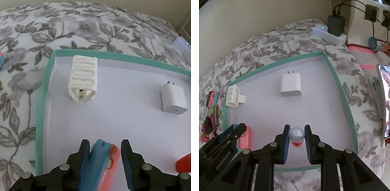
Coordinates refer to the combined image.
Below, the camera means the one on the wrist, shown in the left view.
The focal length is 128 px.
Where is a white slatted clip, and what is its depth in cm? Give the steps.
Position in the image: (82, 77)
Edges: (69, 78), (97, 79)
Size in the image = √((97 - 69)² + (79 - 78)²) = 28 px
Physical size ≈ 3.0 cm
Depth = focal length × physical size / size in the image = 128 × 3.0 / 28 = 13.7 cm
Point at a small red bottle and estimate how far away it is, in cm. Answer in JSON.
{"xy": [187, 163], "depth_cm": 13.9}
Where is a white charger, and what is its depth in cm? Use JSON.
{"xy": [173, 97], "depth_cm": 17.9}
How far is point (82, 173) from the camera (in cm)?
8.4
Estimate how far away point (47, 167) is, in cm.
13.0
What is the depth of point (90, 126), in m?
0.162
